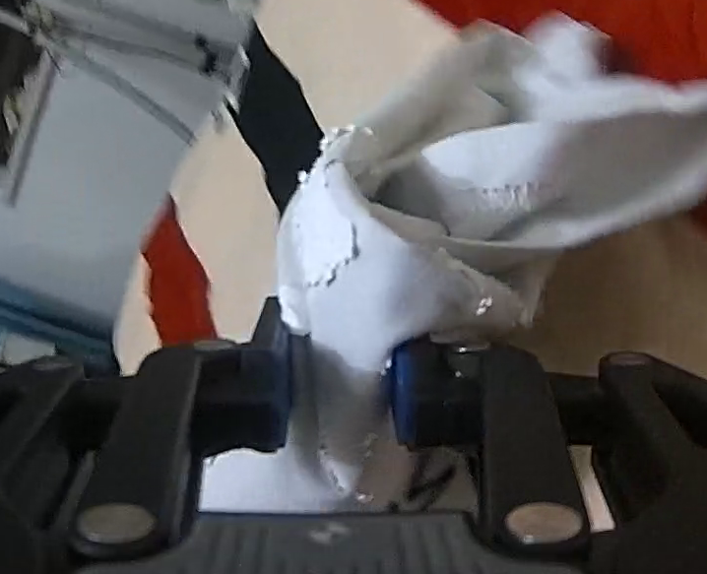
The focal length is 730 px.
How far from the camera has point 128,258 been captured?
2.043 metres

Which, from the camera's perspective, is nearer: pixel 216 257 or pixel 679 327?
pixel 679 327

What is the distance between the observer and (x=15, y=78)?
177.4 cm

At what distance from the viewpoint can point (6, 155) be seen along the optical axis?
6.085 ft

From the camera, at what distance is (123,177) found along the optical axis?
1.899 metres

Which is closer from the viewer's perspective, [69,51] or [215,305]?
[215,305]

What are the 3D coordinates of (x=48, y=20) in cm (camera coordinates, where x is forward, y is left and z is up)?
(137.6, 64.9, 54.4)

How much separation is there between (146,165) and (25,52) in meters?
0.457

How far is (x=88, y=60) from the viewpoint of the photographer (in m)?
1.432

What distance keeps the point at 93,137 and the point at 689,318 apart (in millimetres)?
1818

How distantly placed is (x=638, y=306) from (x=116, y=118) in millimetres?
1759

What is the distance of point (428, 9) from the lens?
42.6 cm

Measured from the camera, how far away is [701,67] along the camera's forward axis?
9.46 inches

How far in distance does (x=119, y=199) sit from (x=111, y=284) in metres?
0.283

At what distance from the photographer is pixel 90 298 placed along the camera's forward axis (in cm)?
208.7

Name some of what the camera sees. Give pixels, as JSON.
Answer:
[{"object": "garment", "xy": [518, 168]}]

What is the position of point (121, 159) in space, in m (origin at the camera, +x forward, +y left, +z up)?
(1.864, 0.619, 0.329)

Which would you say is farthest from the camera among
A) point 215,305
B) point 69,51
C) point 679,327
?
point 69,51
